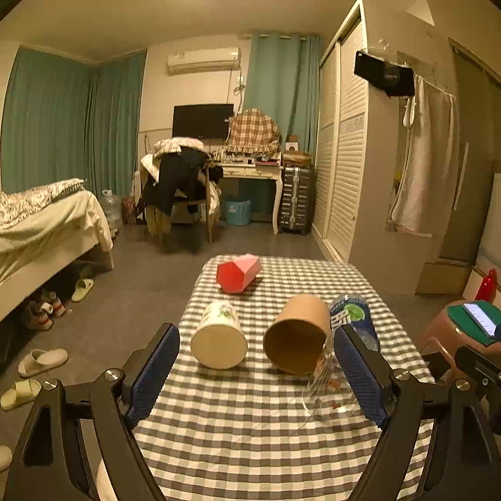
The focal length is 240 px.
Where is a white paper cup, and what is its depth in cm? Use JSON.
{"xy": [219, 345], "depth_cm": 27.6}
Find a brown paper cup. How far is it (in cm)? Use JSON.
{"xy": [294, 341], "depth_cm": 32.8}
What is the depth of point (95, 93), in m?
2.19
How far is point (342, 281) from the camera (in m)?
0.53
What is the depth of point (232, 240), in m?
2.22
